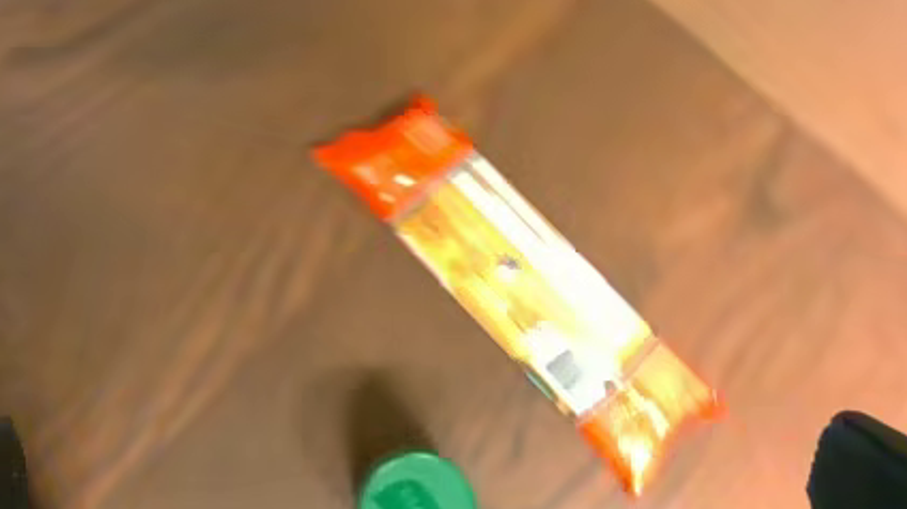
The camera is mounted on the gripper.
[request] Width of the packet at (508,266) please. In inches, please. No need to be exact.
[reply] 3 in
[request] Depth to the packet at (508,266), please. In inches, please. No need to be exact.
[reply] 19 in
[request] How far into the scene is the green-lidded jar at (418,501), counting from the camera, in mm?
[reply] 376 mm
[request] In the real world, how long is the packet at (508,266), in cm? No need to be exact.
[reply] 30 cm
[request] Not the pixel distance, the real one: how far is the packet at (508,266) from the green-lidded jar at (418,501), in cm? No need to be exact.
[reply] 17 cm
